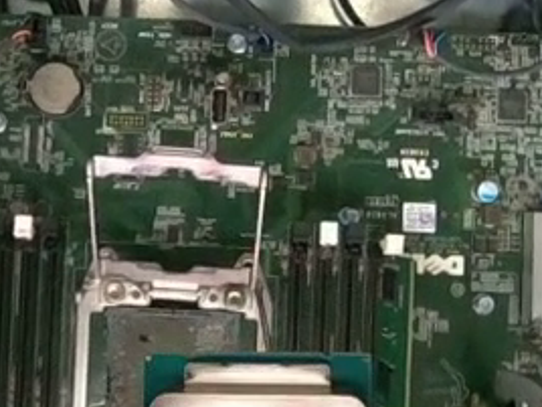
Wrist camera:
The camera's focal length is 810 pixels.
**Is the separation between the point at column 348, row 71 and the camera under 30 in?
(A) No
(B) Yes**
(B) Yes

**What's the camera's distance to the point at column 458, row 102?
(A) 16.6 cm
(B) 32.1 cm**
(B) 32.1 cm

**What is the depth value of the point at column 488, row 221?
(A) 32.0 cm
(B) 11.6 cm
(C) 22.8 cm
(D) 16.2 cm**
(A) 32.0 cm

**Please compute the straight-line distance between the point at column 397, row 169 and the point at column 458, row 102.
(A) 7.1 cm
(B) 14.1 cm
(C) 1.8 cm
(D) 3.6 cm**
(D) 3.6 cm

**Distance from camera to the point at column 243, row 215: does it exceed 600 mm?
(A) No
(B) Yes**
(A) No

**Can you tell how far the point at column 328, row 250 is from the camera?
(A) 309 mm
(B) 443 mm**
(A) 309 mm

